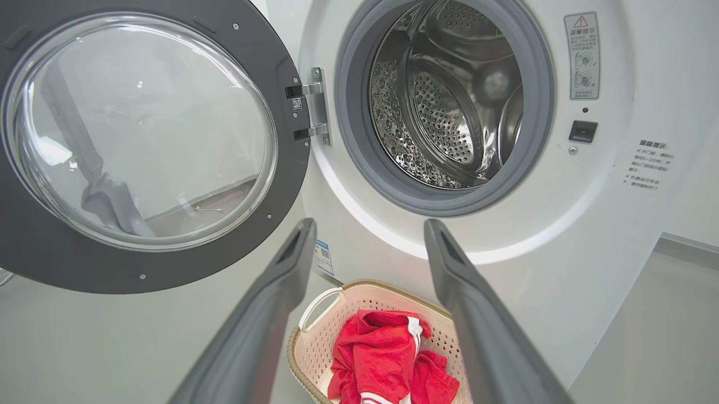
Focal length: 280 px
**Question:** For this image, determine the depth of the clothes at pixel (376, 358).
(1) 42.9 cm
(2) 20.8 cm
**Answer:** (1) 42.9 cm

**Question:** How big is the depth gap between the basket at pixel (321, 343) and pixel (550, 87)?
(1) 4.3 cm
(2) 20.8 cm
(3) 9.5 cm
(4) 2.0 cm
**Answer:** (2) 20.8 cm

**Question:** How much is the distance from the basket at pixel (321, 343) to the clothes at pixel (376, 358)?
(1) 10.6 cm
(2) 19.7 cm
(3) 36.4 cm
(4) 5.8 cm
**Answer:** (1) 10.6 cm

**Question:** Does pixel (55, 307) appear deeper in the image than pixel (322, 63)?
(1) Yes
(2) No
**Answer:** (1) Yes

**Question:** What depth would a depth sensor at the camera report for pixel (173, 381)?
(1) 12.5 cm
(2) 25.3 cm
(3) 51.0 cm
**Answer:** (3) 51.0 cm

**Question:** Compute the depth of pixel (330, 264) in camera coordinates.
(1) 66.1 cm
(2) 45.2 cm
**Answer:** (1) 66.1 cm

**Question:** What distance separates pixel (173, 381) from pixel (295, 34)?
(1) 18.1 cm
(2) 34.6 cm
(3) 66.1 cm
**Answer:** (3) 66.1 cm

